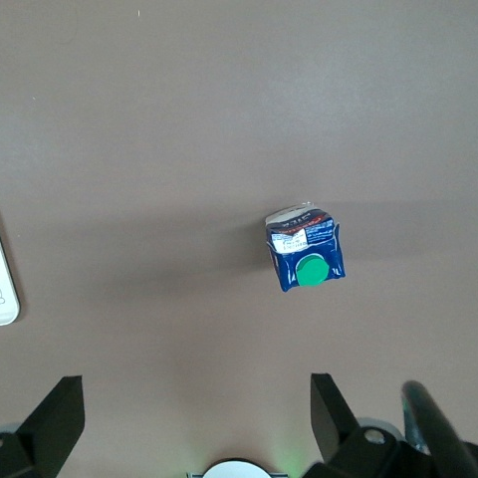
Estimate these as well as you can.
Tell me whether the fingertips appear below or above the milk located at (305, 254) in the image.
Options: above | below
below
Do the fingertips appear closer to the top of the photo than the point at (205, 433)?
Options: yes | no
yes
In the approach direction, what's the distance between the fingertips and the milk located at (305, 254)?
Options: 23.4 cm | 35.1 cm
23.4 cm
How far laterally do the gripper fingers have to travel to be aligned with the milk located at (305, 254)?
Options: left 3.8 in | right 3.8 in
right 3.8 in
